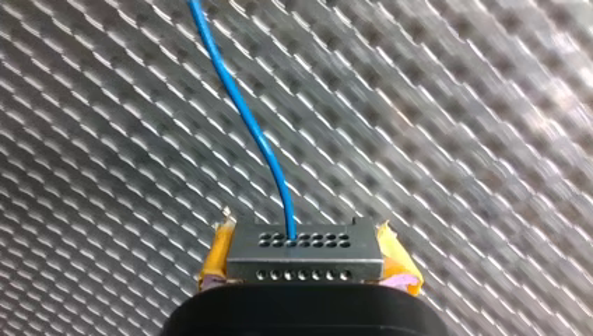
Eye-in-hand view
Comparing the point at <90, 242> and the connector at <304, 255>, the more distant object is the point at <90, 242>.
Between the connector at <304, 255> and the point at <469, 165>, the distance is fourteen centimetres.
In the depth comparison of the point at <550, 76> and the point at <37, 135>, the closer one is the point at <550, 76>.
